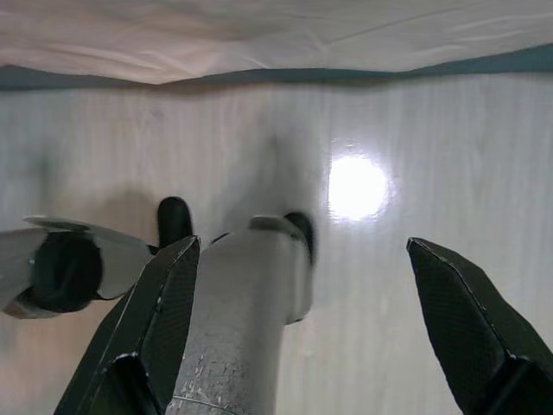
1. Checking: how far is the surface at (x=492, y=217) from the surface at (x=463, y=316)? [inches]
23.6 inches
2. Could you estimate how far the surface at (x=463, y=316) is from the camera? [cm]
8.0 centimeters
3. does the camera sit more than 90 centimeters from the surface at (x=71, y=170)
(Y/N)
N
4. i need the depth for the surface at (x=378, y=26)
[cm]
32.1 centimeters
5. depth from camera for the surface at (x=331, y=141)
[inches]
24.0 inches
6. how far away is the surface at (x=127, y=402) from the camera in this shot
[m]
0.068 meters
